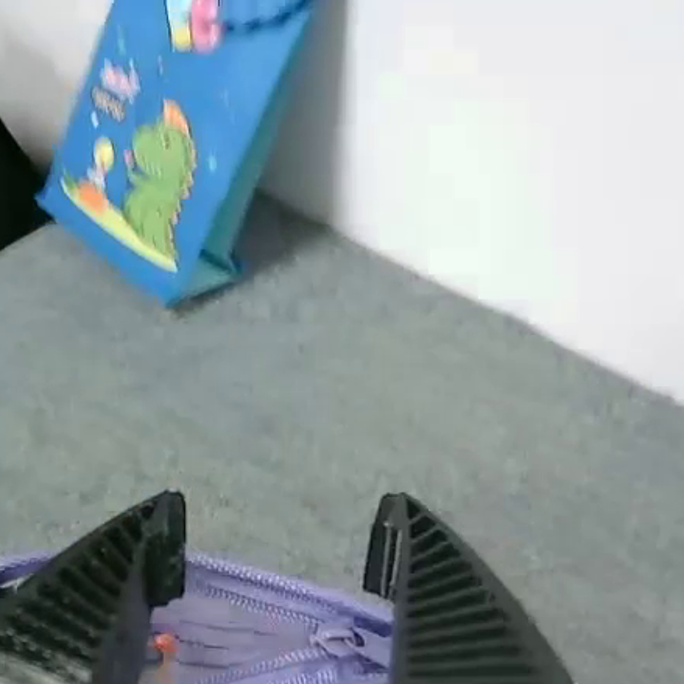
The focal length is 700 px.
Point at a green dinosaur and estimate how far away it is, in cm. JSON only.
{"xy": [184, 141], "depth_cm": 52.2}
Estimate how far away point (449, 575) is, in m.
0.103
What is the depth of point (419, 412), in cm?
45.6
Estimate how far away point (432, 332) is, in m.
0.503
